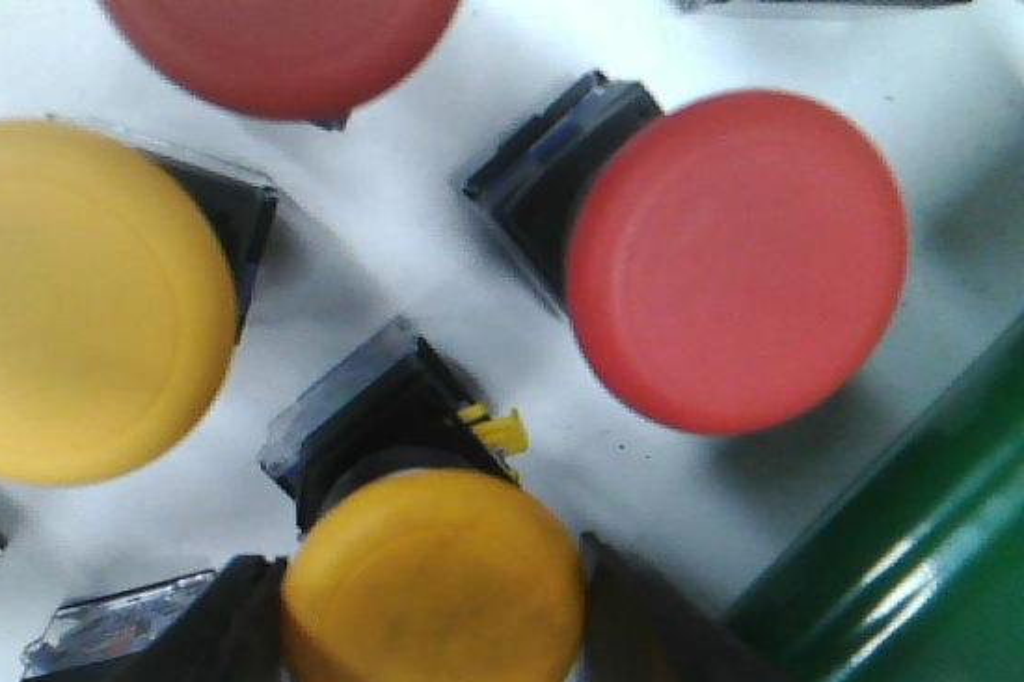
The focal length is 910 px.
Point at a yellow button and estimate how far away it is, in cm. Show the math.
Location: (41, 302)
Endpoints: (40, 122), (40, 483)
Span in pixels = 483 - 122 = 361 px
Actual span ~ 3.7 cm
Distance from the camera = focal length * actual span / span in pixels = 910 * 3.7 / 361 = 9.3 cm
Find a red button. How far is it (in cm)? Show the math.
Location: (736, 271)
Endpoints: (573, 317), (901, 208)
Span in pixels = sqrt((901 - 573)**2 + (317 - 208)**2) = 346 px
Actual span ~ 3.8 cm
Distance from the camera = focal length * actual span / span in pixels = 910 * 3.8 / 346 = 10.0 cm
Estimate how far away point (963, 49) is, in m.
0.17
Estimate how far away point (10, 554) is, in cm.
18.0
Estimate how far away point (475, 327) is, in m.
0.18
